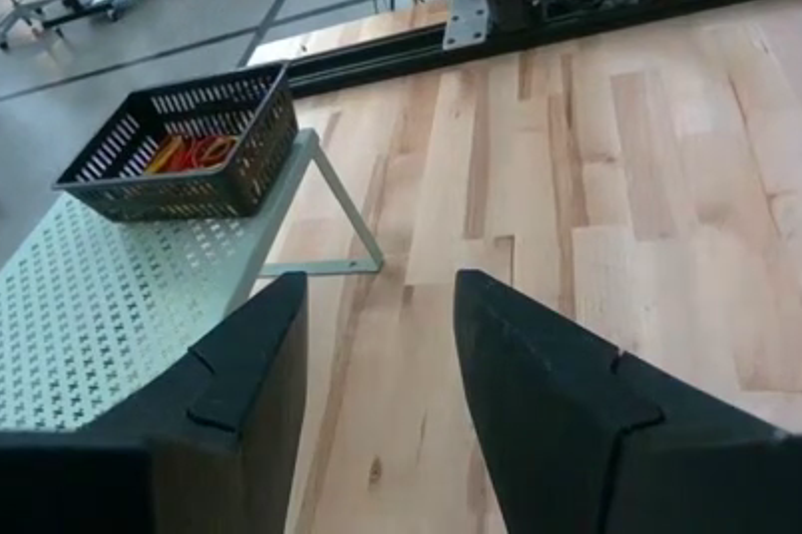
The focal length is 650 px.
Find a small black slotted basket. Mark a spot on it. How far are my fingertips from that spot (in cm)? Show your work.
Where the fingertips would meet: at (385, 294), depth ~ 11.0 cm
Small black slotted basket: at (232, 104), depth ~ 48.2 cm
Ahead = object depth - fingertip depth = 48.2 - 11.0 = 37.2 cm
Right of the fingertips ~ -7.9 cm
Down from the fingertips ~ -7.6 cm
Straight-line distance = sqrt(ahead**2 + right**2 + down**2) = sqrt(37.2**2 + (-7.9)**2 + (-7.6)**2) = 38.8 cm
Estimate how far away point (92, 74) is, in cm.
403.3
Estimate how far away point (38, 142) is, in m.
3.557
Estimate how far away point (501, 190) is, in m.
0.576
